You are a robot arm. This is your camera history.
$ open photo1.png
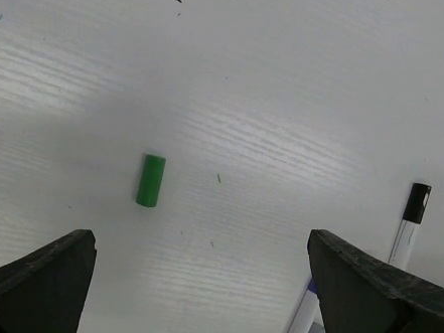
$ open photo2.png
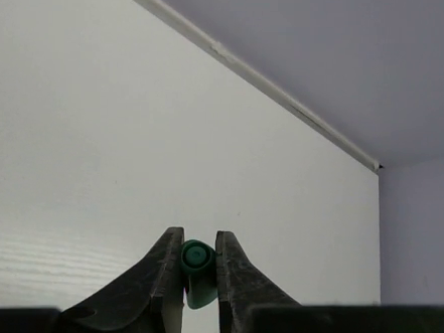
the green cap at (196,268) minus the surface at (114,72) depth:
-11 inches.
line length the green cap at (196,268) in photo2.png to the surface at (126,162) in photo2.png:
11 inches.
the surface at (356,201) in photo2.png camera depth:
30 inches.
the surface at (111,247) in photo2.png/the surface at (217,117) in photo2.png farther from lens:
The surface at (217,117) in photo2.png.
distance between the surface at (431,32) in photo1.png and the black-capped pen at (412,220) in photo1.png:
5 inches.
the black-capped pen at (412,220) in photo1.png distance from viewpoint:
12 inches.
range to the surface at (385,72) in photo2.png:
22 inches.
